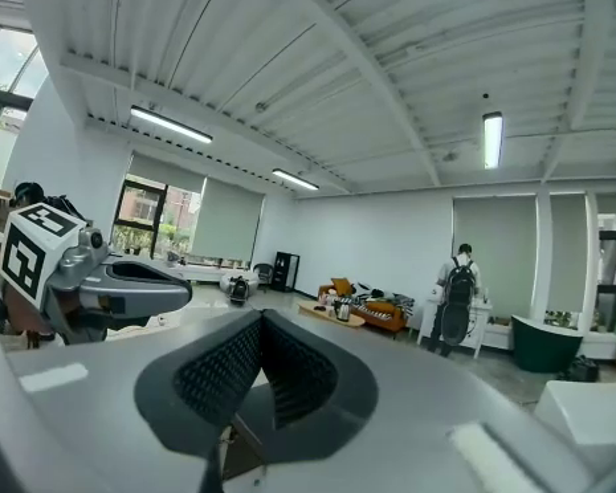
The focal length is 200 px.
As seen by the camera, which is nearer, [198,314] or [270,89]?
[270,89]

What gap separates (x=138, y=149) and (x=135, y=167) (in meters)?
0.409

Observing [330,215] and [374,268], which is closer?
[374,268]

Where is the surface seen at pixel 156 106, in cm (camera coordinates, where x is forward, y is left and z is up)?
(193.9, 214.5, 201.9)

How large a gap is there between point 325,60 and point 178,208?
161.90 inches

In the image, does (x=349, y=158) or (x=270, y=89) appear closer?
(x=270, y=89)

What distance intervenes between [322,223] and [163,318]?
4.217 metres

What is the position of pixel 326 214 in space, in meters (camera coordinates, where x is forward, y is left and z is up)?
(5.328, -0.505, 0.852)

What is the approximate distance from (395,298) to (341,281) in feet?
4.081

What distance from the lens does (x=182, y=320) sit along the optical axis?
241.3 centimetres

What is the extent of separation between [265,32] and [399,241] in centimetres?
411.8

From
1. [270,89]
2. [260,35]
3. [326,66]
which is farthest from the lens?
[270,89]

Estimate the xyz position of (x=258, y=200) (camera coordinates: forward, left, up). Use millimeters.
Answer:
(5330, 1346, 1265)

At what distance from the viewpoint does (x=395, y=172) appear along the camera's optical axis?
3677mm

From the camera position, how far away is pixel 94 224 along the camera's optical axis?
2.519 m

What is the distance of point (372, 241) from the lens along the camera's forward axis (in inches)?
177.18

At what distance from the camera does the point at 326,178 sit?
13.080ft

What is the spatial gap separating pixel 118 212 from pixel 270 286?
13.857ft

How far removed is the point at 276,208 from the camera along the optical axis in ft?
18.035

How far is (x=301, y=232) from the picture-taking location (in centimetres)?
574.3

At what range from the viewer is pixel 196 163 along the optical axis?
3.955 metres

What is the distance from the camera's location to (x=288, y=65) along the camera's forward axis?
1438 mm

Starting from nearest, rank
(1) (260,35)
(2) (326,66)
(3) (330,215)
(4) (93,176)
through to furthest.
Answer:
(1) (260,35) < (2) (326,66) < (4) (93,176) < (3) (330,215)
